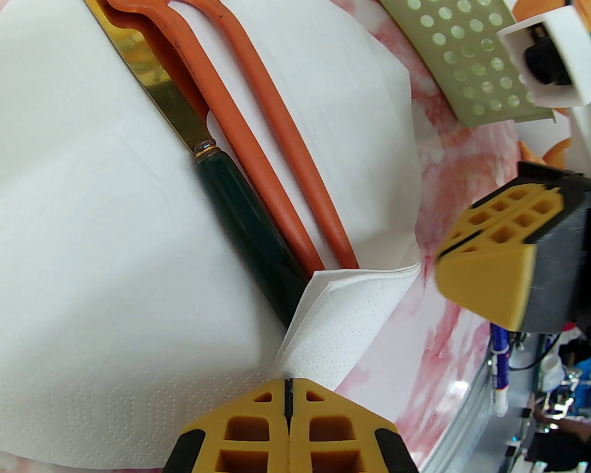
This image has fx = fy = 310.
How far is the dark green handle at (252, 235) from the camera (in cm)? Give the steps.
True span ≈ 1.3 cm
Edge pixels: (236, 246), (273, 223)
Apparent span = √((273 − 236)² + (246 − 223)²) = 44 px
Distance from the camera = focal length × true span / apparent span = 310 × 1.3 / 44 = 9.2 cm
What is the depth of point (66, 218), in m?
0.06
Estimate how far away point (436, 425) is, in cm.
16.7
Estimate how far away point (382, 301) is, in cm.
10.2
